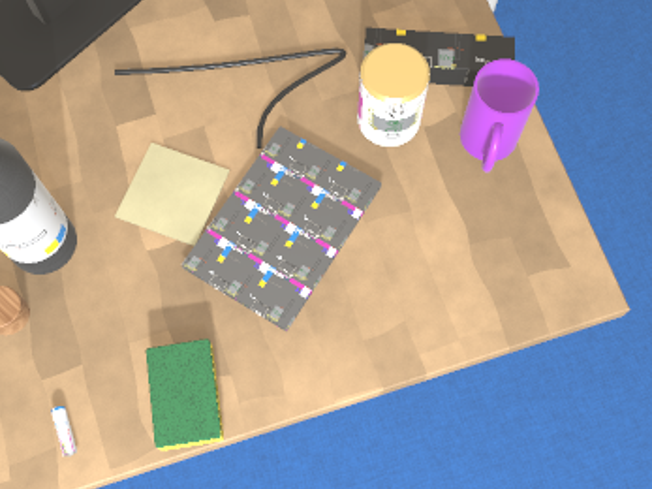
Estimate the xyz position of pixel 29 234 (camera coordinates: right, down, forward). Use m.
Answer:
(-0.296, -0.010, 0.875)

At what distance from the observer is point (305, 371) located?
0.94 m

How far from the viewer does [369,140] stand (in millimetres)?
1025

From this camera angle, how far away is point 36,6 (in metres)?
1.04

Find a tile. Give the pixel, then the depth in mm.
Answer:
(171,194), 1004 mm

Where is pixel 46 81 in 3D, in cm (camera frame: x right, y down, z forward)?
(-33.7, -19.5, 105.5)

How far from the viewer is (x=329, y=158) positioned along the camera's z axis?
3.315 ft

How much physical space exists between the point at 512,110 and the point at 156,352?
48.3 centimetres

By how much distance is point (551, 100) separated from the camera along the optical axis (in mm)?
2047

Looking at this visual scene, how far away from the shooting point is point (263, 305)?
0.95 metres

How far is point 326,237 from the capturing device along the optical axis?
977mm

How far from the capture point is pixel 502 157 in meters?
1.01

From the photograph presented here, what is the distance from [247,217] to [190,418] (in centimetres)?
23.3
